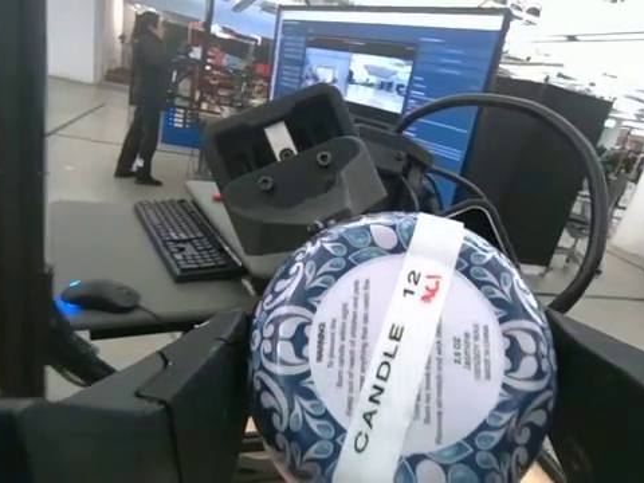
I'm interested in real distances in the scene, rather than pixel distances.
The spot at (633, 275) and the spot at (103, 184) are 5.27 meters apart.
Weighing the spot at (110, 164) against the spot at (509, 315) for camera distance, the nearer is the spot at (509, 315).
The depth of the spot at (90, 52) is 5.52 meters.
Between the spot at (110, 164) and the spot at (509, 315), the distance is 4.46 meters.
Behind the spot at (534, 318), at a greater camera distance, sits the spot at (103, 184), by 3.42 meters.
